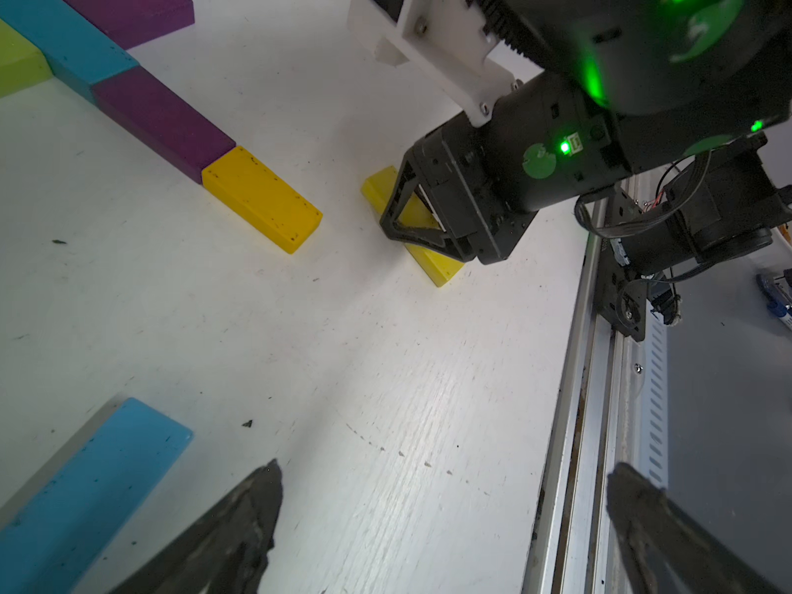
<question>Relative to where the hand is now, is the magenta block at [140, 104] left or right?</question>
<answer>left</answer>
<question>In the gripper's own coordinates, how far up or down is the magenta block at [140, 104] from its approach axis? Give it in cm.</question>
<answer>9.2 cm up</answer>
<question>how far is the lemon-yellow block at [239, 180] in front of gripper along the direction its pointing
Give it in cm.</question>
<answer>13.6 cm</answer>
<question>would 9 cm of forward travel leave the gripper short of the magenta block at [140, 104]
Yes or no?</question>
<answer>yes</answer>
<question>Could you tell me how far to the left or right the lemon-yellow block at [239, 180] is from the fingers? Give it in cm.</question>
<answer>11.7 cm to the left</answer>
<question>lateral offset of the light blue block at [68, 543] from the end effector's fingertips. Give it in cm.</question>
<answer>13.2 cm to the left</answer>
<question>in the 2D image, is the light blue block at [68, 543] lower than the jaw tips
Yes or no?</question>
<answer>yes</answer>
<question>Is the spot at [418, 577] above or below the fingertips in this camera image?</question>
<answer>below</answer>
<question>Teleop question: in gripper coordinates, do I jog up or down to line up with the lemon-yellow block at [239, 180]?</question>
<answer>up</answer>
